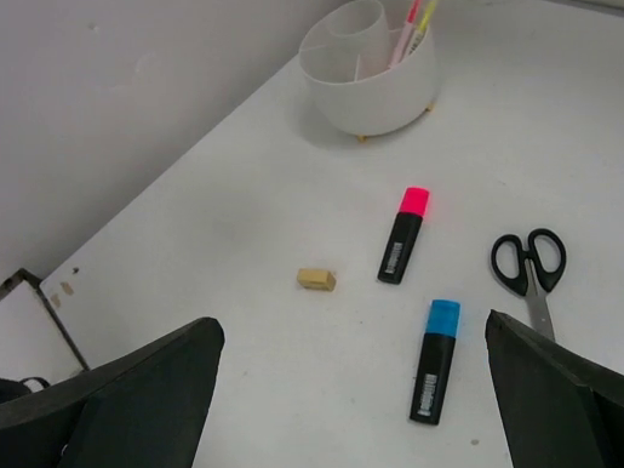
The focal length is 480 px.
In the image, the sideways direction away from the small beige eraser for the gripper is right.
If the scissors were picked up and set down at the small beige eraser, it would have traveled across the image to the left.
